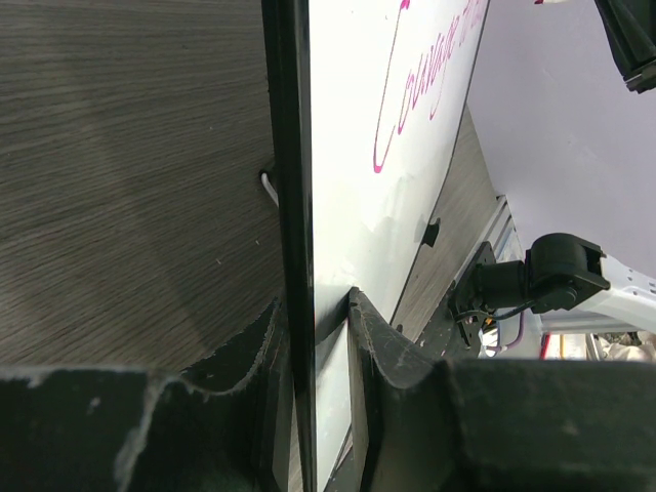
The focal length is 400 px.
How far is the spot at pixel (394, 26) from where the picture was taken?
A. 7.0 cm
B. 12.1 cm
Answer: B
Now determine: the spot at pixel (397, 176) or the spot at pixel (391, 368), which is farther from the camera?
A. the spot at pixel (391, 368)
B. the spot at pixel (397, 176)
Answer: B
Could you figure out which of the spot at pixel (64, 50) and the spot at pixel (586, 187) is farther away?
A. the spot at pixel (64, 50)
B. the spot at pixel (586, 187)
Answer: B
